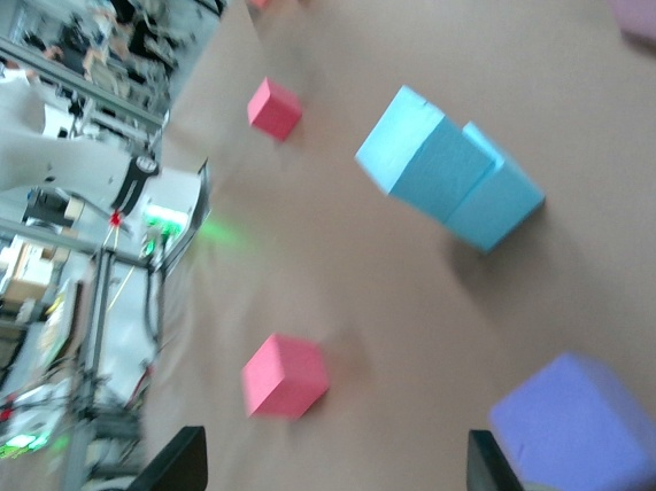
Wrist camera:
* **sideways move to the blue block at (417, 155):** Right by 4 centimeters
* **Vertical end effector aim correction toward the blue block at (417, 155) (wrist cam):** Up
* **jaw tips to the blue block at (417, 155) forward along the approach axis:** 14 centimeters
